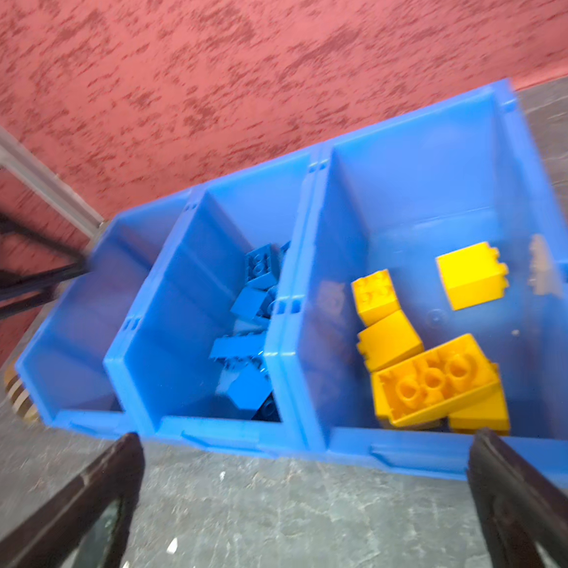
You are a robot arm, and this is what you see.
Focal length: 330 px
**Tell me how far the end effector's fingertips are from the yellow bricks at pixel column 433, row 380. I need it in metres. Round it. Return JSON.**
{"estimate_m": 0.14}

